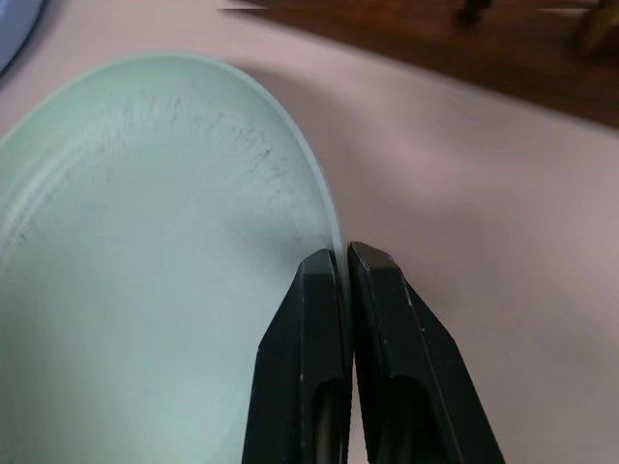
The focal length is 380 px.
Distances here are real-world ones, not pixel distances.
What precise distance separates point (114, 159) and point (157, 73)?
0.139 feet

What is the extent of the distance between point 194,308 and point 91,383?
52 mm

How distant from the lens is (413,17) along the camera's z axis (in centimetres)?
14.2

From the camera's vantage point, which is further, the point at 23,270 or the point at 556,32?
the point at 23,270

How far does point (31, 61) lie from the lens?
0.761ft

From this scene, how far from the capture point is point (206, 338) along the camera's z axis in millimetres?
122

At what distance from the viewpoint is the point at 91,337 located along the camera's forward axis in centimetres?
14.4

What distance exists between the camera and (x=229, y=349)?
118 mm

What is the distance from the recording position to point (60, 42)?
0.752 feet

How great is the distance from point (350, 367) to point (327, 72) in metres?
0.130

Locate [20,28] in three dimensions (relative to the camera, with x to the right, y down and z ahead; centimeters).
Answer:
(-16.2, -11.7, 21.5)

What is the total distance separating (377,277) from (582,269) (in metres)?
0.086

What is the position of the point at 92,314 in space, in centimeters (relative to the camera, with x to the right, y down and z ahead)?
(-8.3, 3.2, 14.8)

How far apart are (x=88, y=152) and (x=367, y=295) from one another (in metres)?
0.150

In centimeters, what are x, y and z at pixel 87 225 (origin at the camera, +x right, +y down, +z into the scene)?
(-9.4, -0.3, 16.4)

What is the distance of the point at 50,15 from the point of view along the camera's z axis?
239 mm

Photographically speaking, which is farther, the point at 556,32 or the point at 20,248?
the point at 20,248

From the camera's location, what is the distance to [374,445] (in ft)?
0.226

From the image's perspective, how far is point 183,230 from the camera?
0.139 m

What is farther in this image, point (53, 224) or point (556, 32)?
point (53, 224)

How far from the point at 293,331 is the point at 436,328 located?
0.026m
